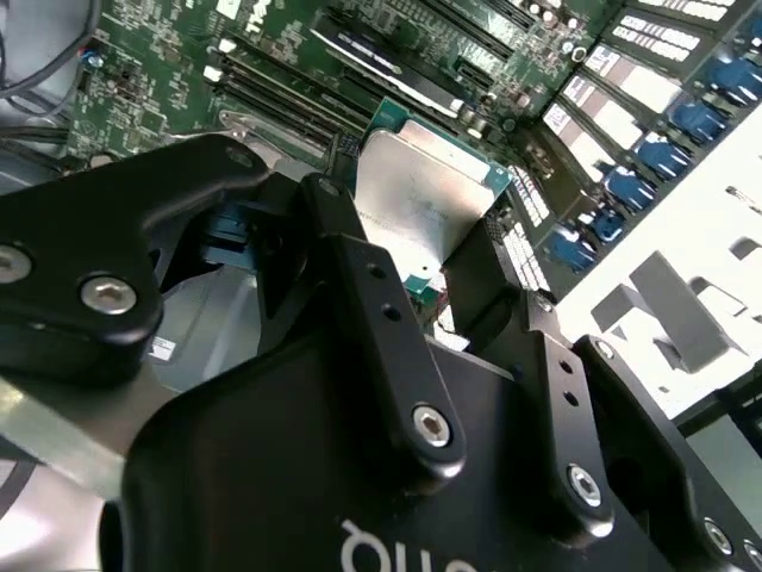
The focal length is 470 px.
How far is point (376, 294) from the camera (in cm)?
8.5
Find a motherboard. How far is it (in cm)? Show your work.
Position in the image: (307, 68)
Edge pixels: (81, 82), (563, 82)
Span in pixels = 563 − 81 = 482 px
Actual span ≈ 32.6 cm
Depth = focal length × actual span / span in pixels = 470 × 32.6 / 482 = 31.8 cm
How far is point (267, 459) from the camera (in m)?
0.060
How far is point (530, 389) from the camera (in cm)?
9.5
